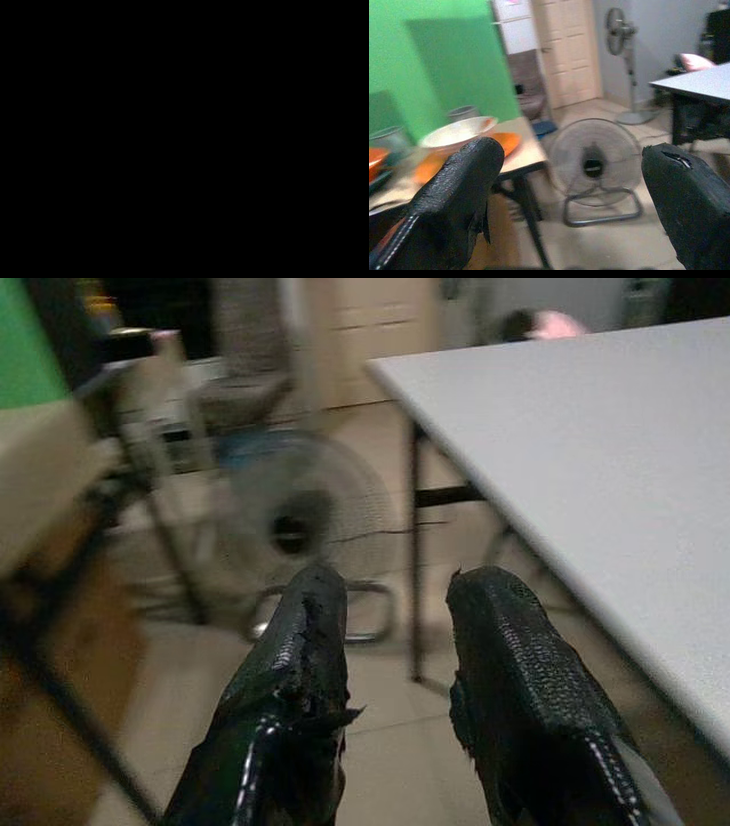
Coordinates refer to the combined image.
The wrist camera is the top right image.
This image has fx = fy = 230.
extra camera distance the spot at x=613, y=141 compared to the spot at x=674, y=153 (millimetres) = 933
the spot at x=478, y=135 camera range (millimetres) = 463
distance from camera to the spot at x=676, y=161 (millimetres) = 76
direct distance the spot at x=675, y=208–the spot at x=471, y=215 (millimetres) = 65
